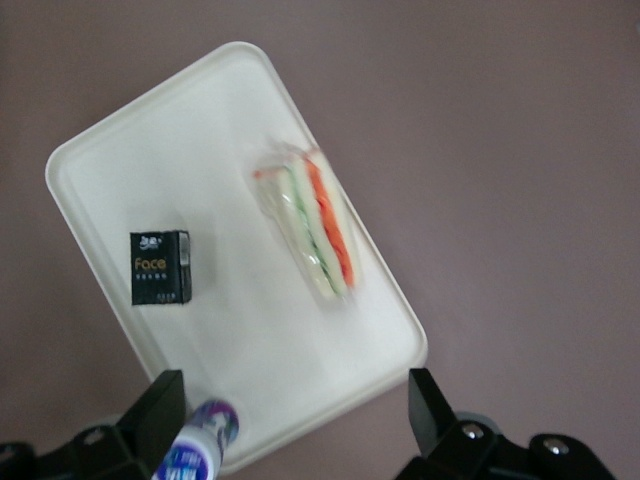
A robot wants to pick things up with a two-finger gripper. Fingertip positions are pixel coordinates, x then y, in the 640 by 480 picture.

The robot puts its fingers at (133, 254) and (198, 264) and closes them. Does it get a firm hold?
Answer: Yes

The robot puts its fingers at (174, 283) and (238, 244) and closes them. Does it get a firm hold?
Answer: No

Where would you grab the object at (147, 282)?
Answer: [[128, 265], [204, 261]]

